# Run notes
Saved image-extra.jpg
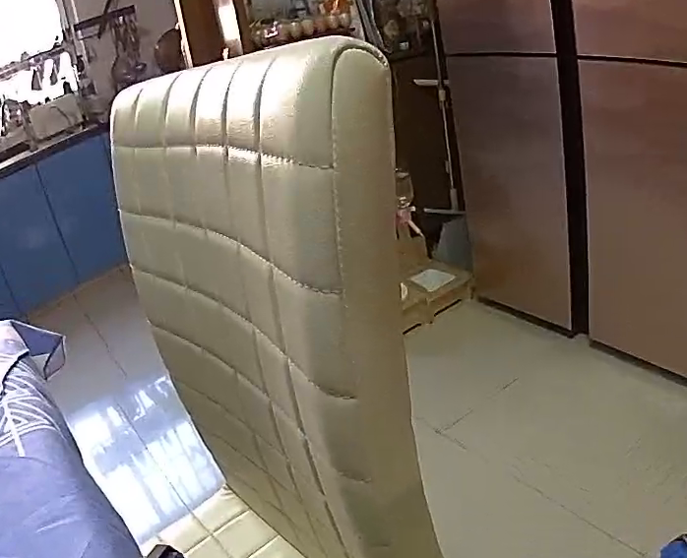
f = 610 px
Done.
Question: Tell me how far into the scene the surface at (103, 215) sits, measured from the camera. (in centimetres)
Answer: Close to 308.9 cm.

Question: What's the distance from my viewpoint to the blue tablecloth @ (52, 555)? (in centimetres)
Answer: Around 28.0 cm.

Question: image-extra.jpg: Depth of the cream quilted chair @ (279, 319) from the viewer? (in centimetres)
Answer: I'd say 37.7 cm.

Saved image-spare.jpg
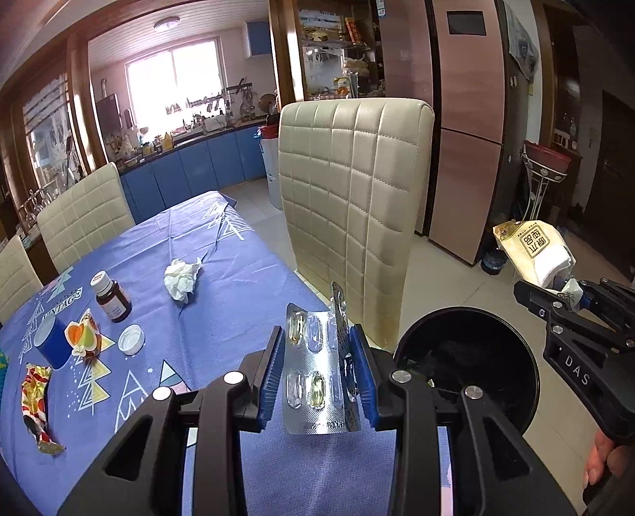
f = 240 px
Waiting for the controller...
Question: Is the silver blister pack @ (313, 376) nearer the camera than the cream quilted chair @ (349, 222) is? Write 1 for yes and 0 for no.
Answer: 1

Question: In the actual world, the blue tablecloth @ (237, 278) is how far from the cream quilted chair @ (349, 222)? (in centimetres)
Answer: I get 23.3 cm.

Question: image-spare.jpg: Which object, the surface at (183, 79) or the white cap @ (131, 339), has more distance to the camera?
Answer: That would be the surface at (183, 79).

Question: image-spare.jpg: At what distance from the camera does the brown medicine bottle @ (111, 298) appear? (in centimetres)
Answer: Approximately 24.2 cm.

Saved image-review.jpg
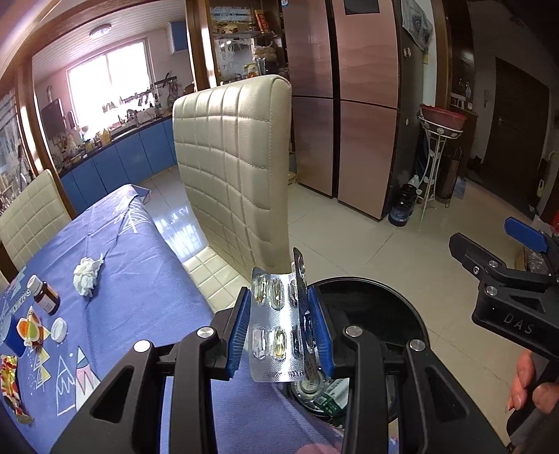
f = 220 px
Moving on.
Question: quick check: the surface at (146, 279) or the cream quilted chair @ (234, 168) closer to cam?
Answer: That would be the surface at (146, 279).

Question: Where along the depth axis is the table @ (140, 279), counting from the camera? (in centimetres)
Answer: 24.4 cm from the camera.

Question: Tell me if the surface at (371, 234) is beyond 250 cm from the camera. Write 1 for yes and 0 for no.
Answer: 0

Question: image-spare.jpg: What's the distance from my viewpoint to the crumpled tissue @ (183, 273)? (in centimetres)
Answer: Around 27.4 cm.

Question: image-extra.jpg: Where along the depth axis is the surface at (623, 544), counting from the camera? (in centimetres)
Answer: Its depth is about 98.8 cm.

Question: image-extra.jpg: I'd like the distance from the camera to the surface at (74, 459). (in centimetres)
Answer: The camera is 38.7 cm from the surface at (74, 459).

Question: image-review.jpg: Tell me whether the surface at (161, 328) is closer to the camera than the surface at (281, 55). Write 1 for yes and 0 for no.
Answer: 1

